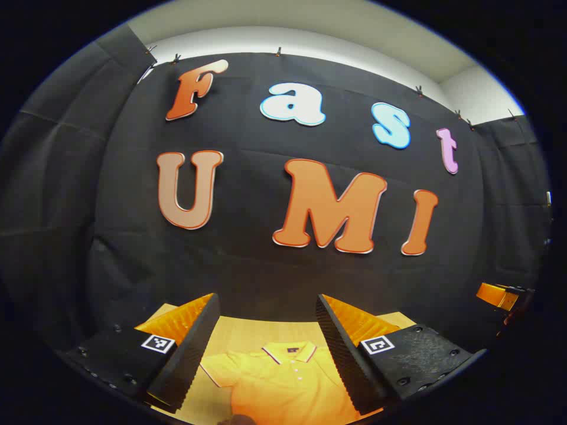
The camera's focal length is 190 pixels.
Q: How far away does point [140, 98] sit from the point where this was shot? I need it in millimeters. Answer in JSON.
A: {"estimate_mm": 524}
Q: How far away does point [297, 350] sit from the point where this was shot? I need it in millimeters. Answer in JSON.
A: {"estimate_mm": 438}
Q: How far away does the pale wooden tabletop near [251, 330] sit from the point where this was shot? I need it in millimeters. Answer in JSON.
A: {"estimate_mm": 560}
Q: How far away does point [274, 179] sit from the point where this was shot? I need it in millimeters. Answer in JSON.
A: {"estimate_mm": 601}
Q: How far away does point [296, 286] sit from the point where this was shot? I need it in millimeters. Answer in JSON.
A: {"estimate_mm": 636}
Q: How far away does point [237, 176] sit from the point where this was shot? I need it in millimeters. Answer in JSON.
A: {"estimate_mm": 595}
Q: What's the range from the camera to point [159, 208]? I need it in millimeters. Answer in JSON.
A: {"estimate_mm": 593}
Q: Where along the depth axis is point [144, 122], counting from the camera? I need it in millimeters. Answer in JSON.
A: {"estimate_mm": 536}
